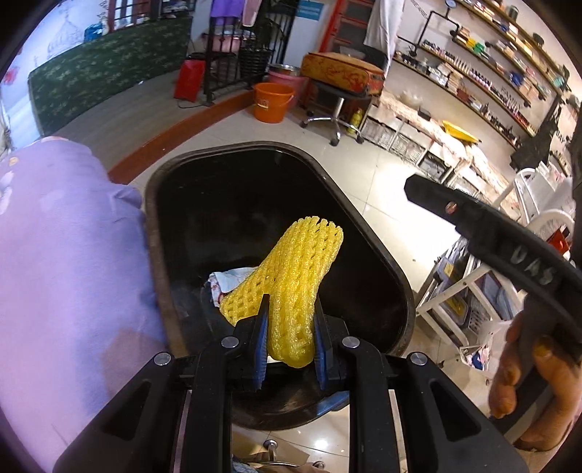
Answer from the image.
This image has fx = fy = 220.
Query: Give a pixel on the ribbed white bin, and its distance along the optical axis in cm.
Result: no ribbed white bin in this image
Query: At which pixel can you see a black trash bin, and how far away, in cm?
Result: [375, 251], 21 cm
